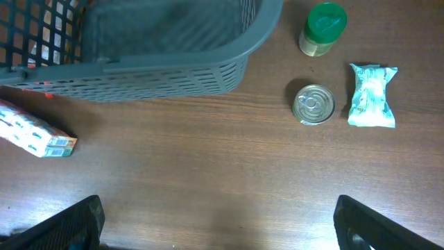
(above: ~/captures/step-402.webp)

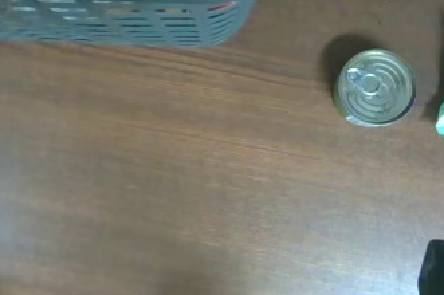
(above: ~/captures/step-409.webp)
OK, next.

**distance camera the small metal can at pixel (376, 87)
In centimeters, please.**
~43.0 centimetres

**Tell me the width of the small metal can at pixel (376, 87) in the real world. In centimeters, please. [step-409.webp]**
~7.8 centimetres

